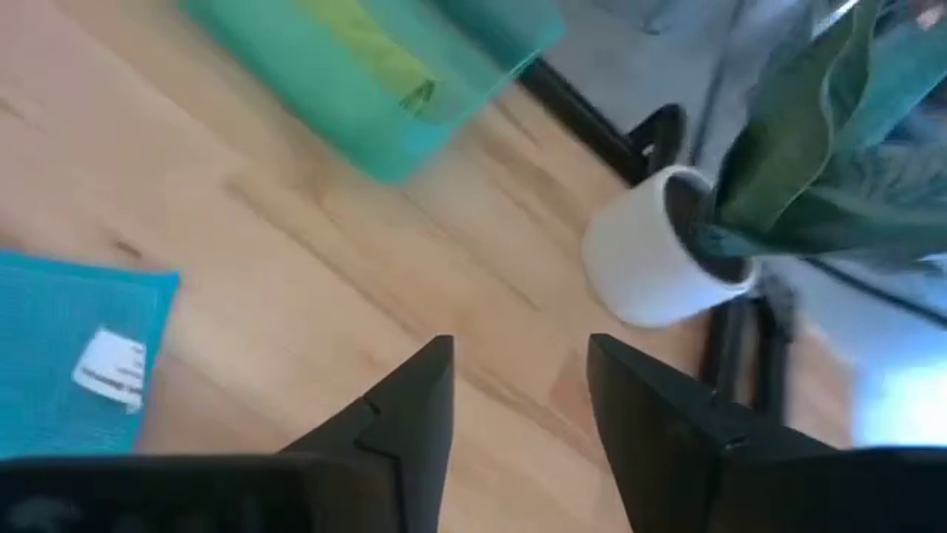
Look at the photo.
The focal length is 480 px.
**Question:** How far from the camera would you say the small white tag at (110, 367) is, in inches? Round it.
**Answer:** 7 inches

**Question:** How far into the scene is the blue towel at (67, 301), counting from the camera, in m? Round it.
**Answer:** 0.19 metres

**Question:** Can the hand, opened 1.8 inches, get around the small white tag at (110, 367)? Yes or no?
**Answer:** Yes

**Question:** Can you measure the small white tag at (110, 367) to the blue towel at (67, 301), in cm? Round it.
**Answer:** 3 centimetres

